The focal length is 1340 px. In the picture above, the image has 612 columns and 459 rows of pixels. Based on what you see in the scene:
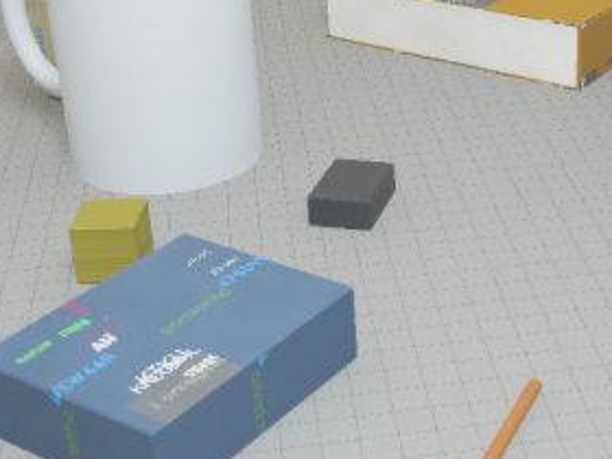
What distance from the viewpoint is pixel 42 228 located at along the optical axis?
1.775 feet

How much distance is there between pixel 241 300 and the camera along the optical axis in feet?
1.391

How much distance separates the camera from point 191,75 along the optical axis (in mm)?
541

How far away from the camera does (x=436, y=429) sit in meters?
0.403

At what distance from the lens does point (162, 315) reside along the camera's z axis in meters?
0.420

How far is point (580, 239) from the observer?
19.70 inches
